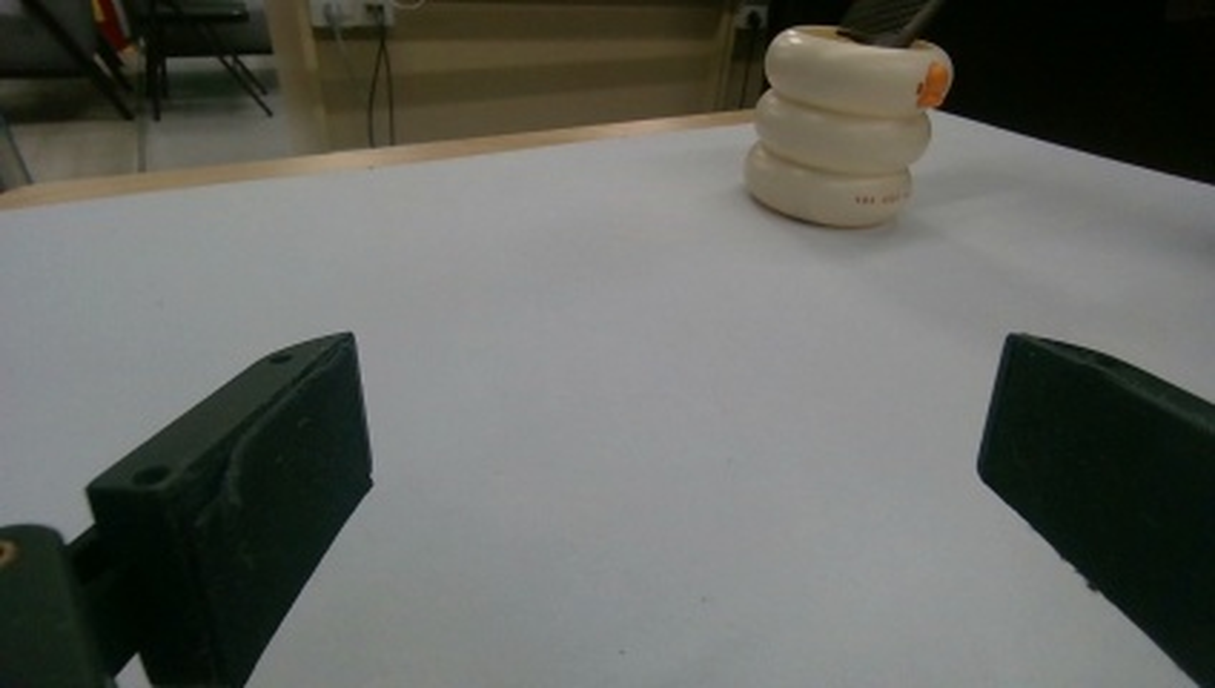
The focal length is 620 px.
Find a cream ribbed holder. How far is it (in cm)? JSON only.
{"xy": [841, 118], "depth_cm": 34.1}
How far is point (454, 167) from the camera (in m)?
0.41
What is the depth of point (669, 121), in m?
0.63
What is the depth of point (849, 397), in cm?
23.9
